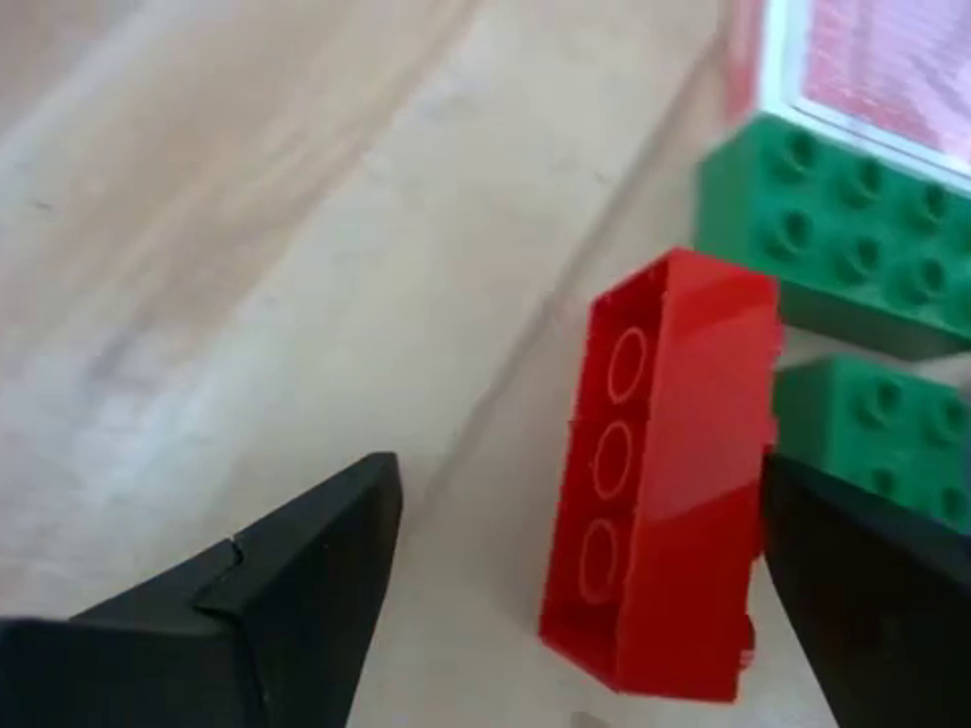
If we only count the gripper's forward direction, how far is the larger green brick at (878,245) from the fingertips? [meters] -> About 0.030 meters, forward only.
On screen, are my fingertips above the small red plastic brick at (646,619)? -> Yep.
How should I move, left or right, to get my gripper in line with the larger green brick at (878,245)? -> Hmm, right.
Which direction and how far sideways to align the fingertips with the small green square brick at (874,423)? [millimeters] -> 53 millimeters to the right, roughly.
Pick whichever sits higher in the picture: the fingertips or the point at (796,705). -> In the picture, the fingertips appear higher than the point at (796,705).
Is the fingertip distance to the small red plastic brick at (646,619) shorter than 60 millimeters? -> Yep.
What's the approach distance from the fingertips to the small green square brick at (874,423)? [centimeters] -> About 1.2 centimeters.
